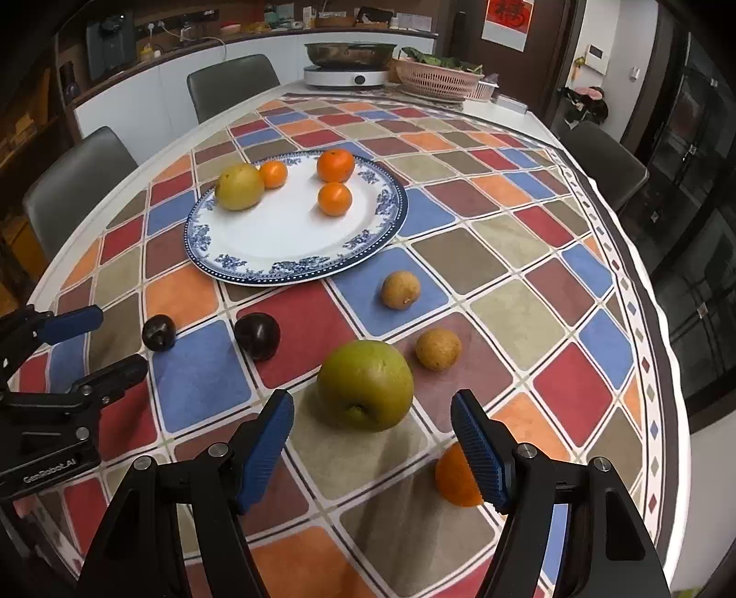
The point at x=212, y=448 has a depth from the camera of 7.0cm.
The distance between the lens and the point at x=291, y=240 is 22.8cm.
The distance separating the point at x=235, y=396 and the point at x=280, y=157 is roughly 28.6cm.
For the point at x=235, y=396 versus the point at x=279, y=419, the deeper object is the point at x=235, y=396.
